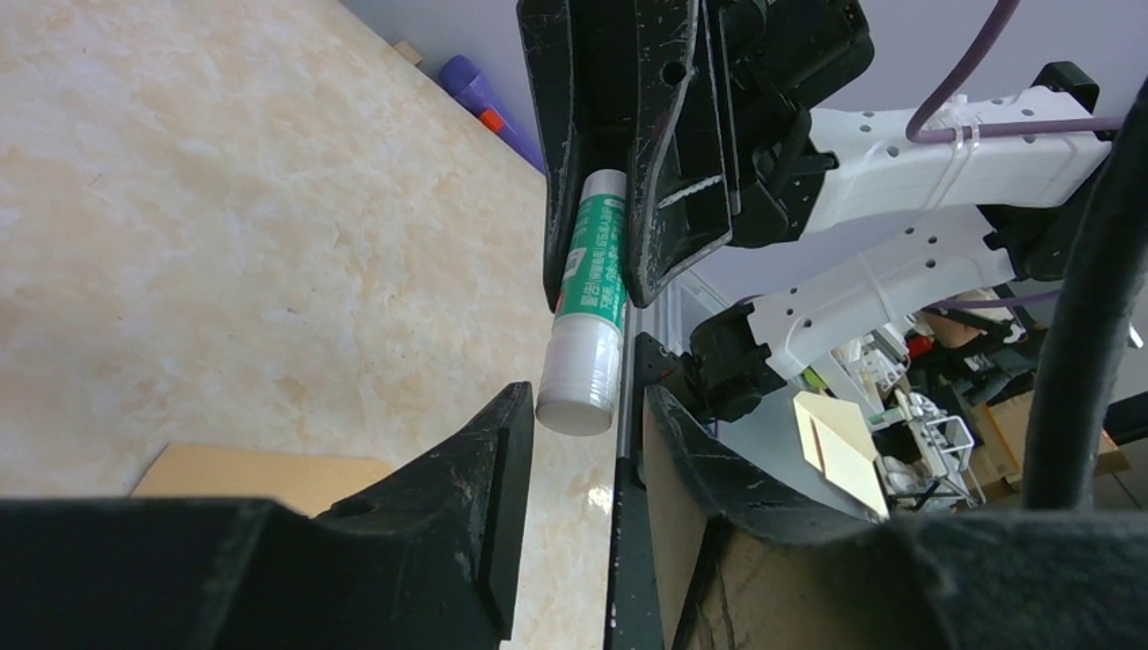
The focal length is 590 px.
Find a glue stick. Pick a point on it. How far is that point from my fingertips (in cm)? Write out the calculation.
Where the fingertips would meet: pixel (583, 401), depth ≈ 14.9 cm
Glue stick: pixel (584, 351), depth ≈ 14.7 cm
Forward = object depth - fingertip depth = 14.7 - 14.9 = -0.2 cm
Right of the fingertips ≈ 0.0 cm
Down from the fingertips ≈ -1.3 cm
Total distance = √(forward² + right² + down²) = √((-0.2)² + 0.0² + (-1.3)²) = 1.3 cm
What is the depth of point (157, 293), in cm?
33.3
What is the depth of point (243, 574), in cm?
3.2
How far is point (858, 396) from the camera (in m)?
1.015
